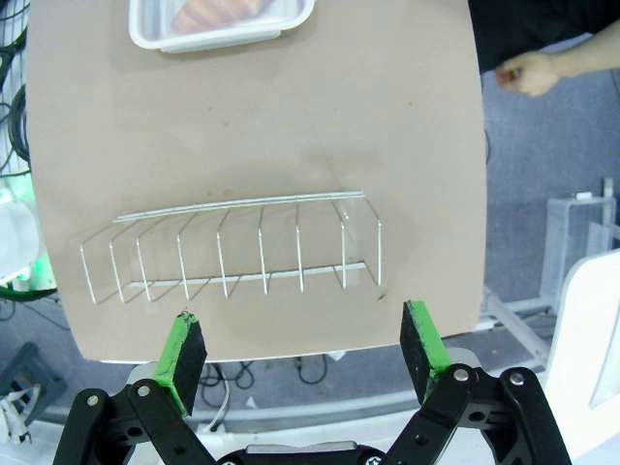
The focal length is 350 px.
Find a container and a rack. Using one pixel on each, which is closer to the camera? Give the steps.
Container: at (151, 16), depth ≈ 32.0 cm
Rack: at (354, 213), depth ≈ 40.5 cm
Compare the depths: 32.0 < 40.5
Closer to the camera: container
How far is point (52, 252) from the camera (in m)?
0.402
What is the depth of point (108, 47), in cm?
33.7
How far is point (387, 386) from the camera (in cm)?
152.8
